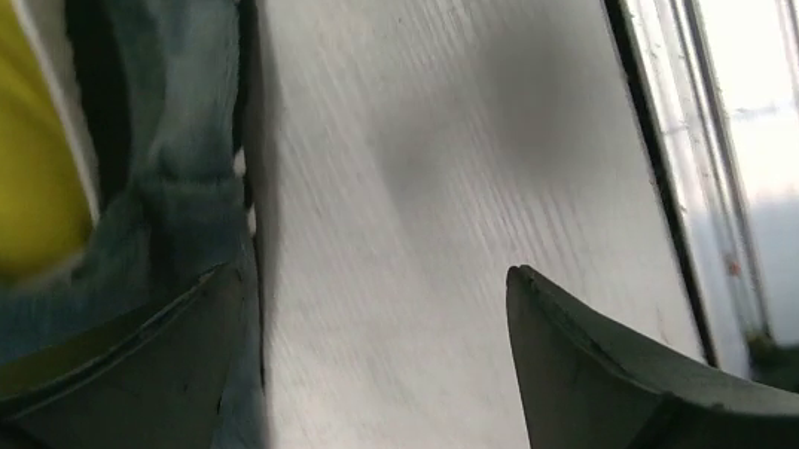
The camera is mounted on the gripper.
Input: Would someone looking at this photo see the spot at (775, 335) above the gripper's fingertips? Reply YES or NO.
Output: NO.
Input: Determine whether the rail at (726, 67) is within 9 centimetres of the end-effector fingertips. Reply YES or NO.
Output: NO
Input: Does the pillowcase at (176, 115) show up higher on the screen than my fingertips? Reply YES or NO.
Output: YES.
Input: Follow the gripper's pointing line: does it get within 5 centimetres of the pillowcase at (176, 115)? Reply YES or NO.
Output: NO
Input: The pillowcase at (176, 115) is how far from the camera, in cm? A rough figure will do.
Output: The pillowcase at (176, 115) appears at a camera distance of 21 centimetres.
